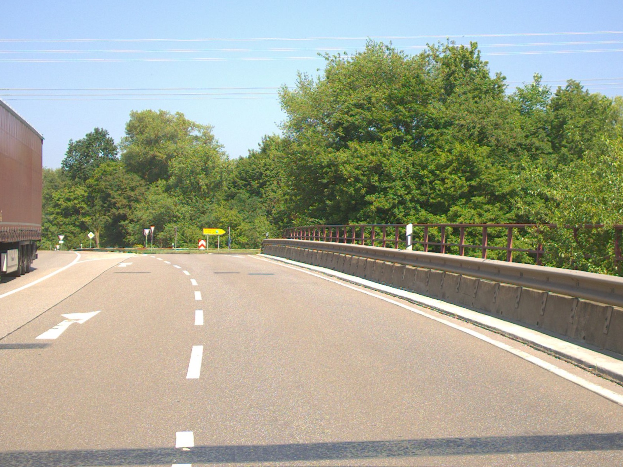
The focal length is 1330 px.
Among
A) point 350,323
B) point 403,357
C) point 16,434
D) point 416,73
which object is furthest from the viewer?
point 416,73

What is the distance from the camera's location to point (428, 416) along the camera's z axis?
9.95 meters

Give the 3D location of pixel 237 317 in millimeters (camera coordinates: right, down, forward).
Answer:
(-1075, 1214, 19405)

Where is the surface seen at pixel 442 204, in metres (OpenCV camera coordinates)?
(6.49, -1.42, 65.90)

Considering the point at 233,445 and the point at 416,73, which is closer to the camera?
the point at 233,445

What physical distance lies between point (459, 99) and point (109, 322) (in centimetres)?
4946

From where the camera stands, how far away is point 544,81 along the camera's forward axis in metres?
66.9

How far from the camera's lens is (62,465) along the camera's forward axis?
313 inches

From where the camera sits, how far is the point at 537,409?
10263mm

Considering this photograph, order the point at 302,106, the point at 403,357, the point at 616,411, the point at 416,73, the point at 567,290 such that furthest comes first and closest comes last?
the point at 302,106, the point at 416,73, the point at 567,290, the point at 403,357, the point at 616,411

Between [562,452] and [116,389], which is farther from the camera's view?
[116,389]

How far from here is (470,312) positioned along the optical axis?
19.8 metres

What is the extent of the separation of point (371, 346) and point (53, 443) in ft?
21.8

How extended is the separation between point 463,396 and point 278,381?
1.87 m

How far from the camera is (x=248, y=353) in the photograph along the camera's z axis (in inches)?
564

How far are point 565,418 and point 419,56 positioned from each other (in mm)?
57748

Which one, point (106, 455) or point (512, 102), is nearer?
point (106, 455)

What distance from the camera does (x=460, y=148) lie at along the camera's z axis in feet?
204

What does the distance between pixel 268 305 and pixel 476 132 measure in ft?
139

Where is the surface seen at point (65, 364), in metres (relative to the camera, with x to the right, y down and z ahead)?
(-2.43, 1.28, 13.21)

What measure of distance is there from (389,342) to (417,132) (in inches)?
1901

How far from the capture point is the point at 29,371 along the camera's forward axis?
1269cm

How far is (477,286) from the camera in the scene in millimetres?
21181
